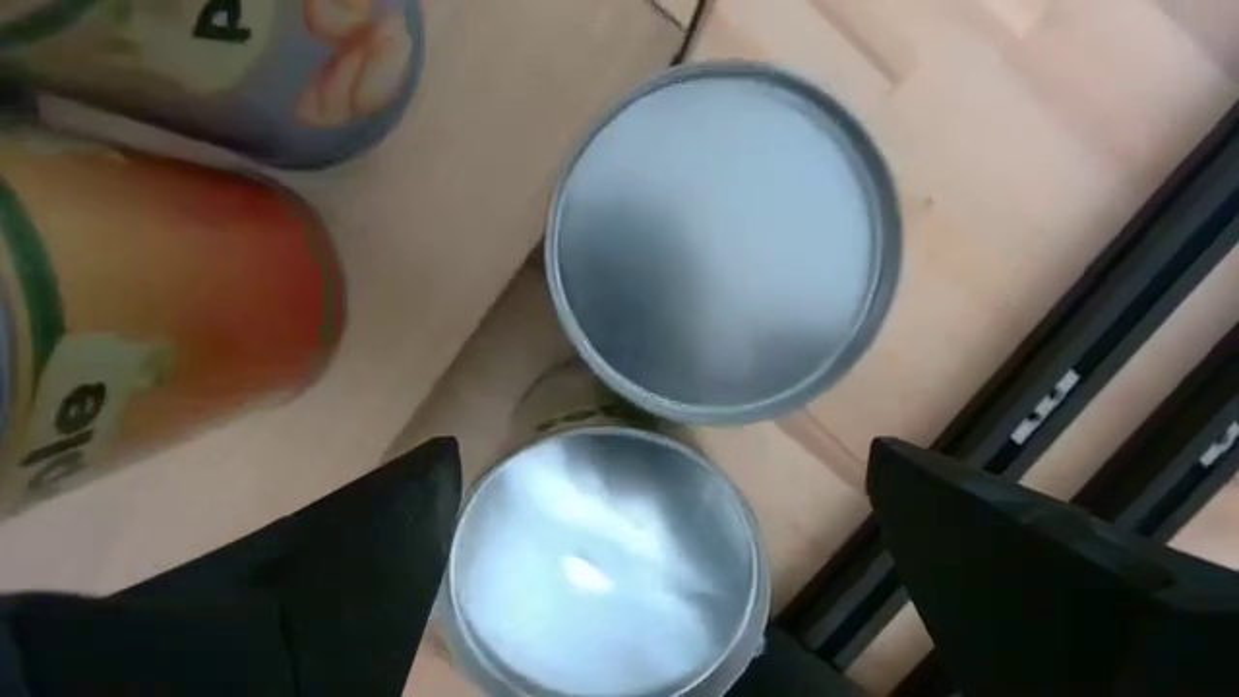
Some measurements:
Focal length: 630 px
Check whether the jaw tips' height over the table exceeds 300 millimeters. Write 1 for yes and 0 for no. 0
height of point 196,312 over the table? Roughly 109 millimeters
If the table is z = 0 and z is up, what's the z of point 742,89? Roughly 95 millimeters
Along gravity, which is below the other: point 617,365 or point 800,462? Point 800,462
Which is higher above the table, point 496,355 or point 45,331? Point 45,331
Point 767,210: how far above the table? Roughly 96 millimeters
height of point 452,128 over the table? Roughly 47 millimeters
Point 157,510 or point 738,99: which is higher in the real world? Point 738,99
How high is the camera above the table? Roughly 217 millimeters
